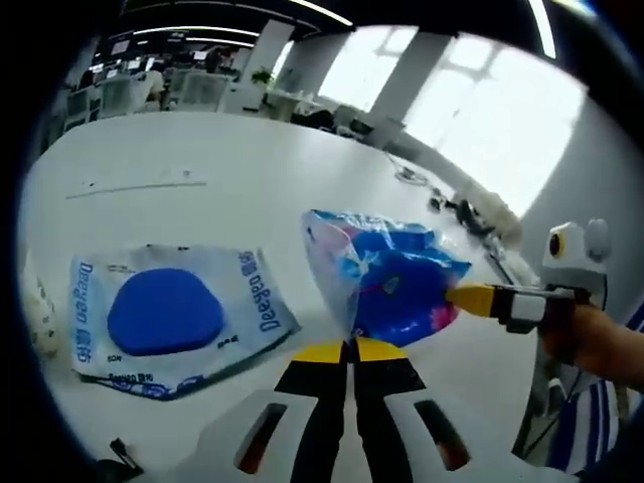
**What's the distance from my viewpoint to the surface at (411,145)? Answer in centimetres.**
221

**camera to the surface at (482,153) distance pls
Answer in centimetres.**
163

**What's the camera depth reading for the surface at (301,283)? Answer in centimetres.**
22

